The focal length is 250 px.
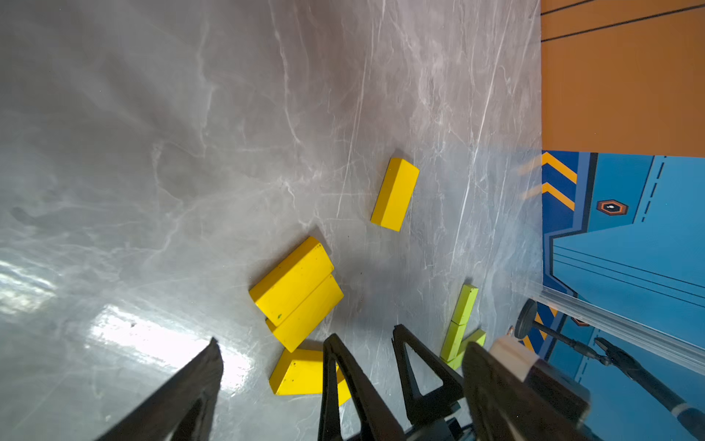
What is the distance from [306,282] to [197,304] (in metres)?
0.071

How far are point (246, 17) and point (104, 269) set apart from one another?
0.145m

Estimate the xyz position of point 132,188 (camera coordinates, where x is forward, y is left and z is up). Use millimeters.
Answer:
(124, 107, 13)

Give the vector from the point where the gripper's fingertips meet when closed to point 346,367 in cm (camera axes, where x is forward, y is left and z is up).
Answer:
(8.5, -0.2, -5.3)

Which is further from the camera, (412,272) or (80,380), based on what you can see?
(412,272)

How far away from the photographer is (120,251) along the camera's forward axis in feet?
0.417

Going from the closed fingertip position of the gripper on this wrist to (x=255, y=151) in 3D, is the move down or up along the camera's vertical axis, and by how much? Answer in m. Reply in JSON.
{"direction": "up", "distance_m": 0.089}

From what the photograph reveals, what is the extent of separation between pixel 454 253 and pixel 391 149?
205 millimetres

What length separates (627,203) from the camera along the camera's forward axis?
0.469 meters

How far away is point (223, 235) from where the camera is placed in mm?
156

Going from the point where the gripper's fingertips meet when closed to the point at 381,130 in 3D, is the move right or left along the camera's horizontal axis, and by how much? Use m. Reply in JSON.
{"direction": "right", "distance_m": 0.032}

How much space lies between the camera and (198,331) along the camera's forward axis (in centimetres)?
16.1

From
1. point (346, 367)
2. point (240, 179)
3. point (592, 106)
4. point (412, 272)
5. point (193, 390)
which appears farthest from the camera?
point (592, 106)

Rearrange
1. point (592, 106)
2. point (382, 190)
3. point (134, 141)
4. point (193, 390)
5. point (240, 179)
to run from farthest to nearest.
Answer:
point (592, 106) → point (382, 190) → point (240, 179) → point (134, 141) → point (193, 390)

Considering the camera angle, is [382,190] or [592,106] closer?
[382,190]

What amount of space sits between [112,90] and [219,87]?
0.149 ft

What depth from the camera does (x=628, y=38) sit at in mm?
313

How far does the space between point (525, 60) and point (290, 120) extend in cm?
37.8

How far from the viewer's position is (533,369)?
0.140m

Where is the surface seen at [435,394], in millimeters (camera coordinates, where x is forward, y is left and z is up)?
(229, -85, -154)

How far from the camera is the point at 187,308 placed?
0.502 feet

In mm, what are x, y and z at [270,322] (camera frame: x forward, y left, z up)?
(187, 56, -75)

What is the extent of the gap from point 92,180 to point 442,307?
0.400 metres

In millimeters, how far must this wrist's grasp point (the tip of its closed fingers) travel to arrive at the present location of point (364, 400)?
90

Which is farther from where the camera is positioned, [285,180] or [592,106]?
[592,106]

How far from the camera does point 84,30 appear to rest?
0.336ft

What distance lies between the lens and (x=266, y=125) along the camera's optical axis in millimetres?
156
